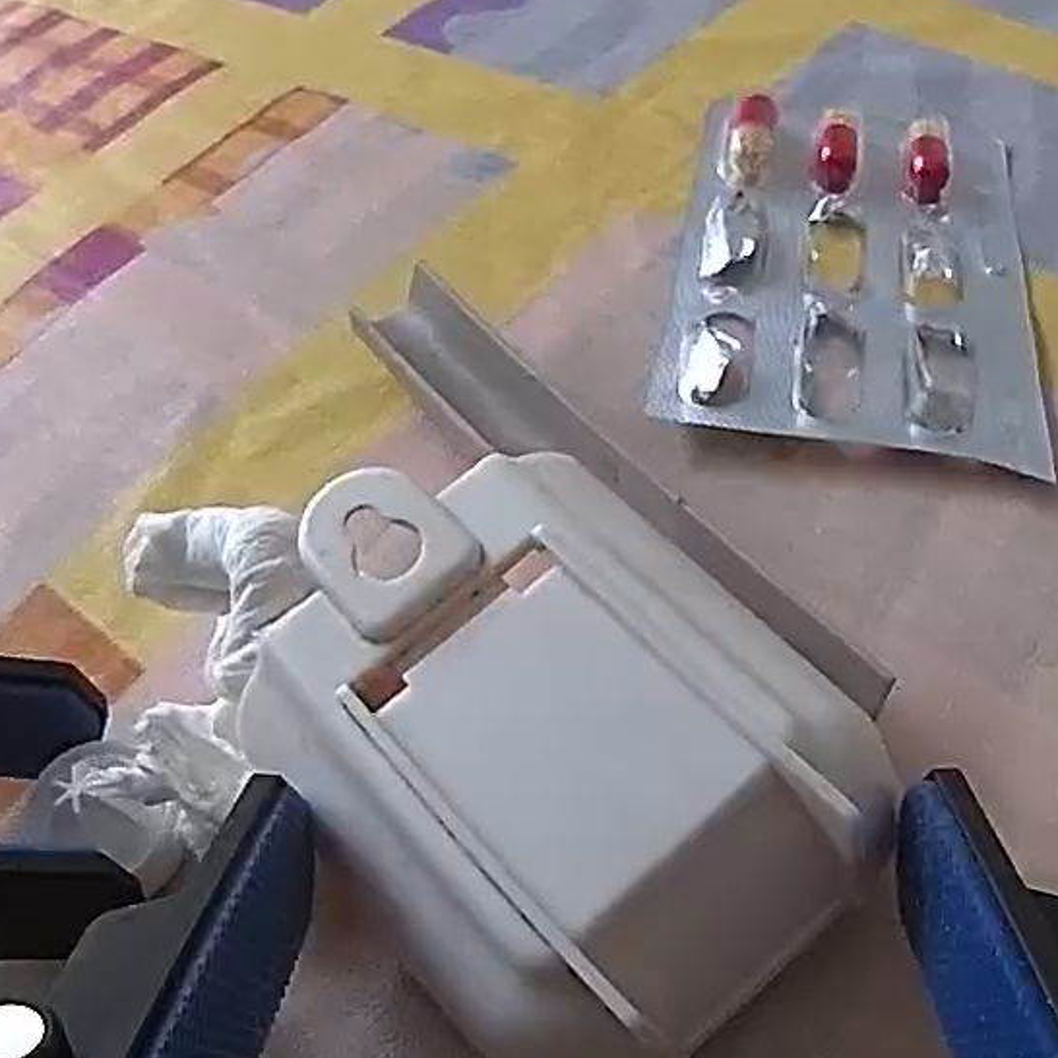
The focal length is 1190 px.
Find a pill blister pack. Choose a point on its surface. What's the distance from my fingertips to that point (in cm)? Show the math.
Where the fingertips would meet: pixel (637, 844), depth ≈ 12.9 cm
Pill blister pack: pixel (847, 268), depth ≈ 19.1 cm
Ahead = object depth − fingertip depth = 19.1 − 12.9 = 6.2 cm
Right of the fingertips ≈ 3.5 cm
Down from the fingertips ≈ -7.7 cm
Straight-line distance = √(ahead² + right² + down²) = √(6.2² + 3.5² + (-7.7)²) = 10.5 cm
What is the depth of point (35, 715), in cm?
12.9
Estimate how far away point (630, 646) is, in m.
0.119
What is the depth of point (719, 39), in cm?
24.4
